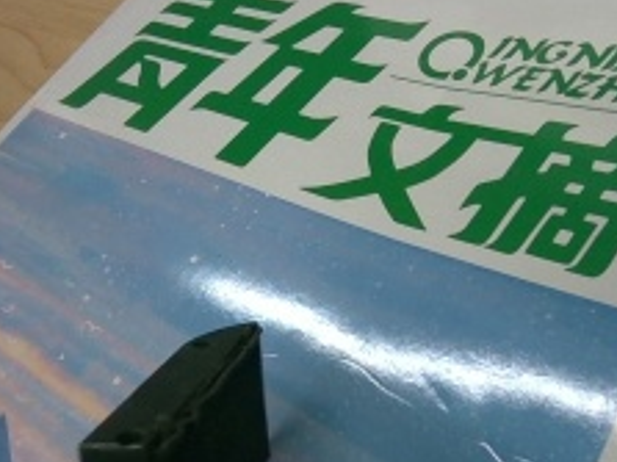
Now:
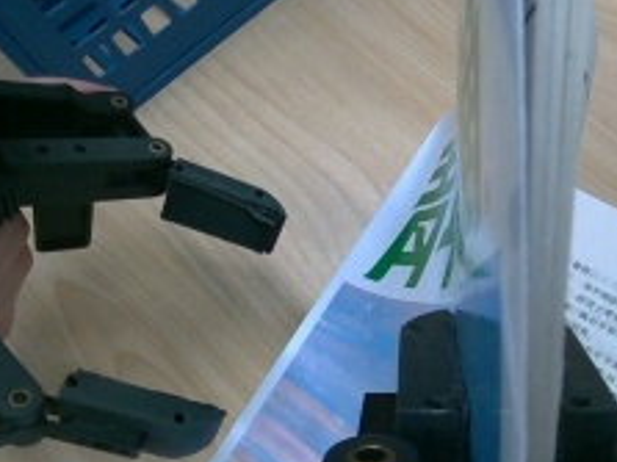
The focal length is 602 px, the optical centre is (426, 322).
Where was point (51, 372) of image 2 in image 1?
out of view
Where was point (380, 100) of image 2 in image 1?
out of view
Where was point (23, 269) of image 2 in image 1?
out of view
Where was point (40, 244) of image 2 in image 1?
out of view
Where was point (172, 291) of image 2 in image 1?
out of view
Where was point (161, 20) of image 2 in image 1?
out of view
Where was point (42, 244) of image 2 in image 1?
out of view
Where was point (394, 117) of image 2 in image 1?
out of view
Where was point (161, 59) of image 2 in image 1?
out of view
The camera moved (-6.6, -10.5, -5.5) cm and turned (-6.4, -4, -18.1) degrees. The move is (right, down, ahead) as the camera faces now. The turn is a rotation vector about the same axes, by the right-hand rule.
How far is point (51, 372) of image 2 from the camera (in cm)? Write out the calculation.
Match in image 1: out of view, so can't triangulate
Estimated depth ≈ 25.6 cm
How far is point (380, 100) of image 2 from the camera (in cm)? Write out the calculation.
Match in image 1: out of view, so can't triangulate
Estimated depth ≈ 28.6 cm
